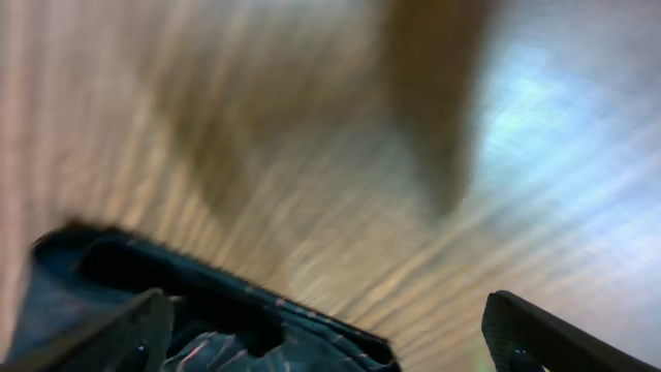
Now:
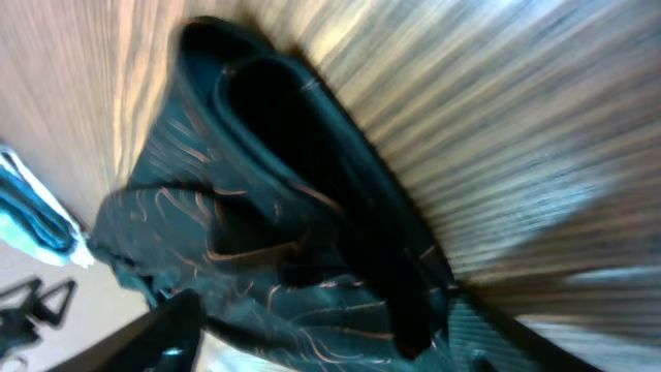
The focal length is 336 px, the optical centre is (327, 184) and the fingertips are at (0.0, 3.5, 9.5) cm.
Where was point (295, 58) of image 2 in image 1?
[114, 232]
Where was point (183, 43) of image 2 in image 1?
[35, 256]
